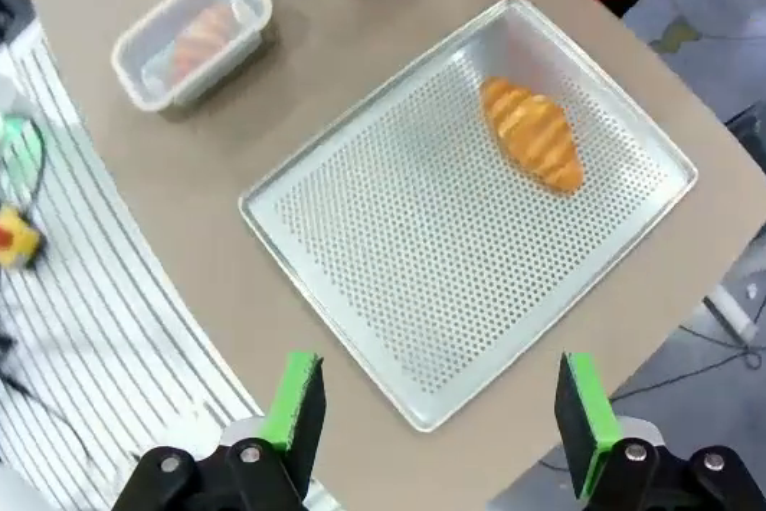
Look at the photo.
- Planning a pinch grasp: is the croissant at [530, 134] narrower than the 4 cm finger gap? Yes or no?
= No.
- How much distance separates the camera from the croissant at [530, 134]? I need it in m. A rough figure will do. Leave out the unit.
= 0.51
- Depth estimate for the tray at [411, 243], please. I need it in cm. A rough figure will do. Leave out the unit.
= 52
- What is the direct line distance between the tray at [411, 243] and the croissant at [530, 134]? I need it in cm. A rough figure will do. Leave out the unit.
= 16
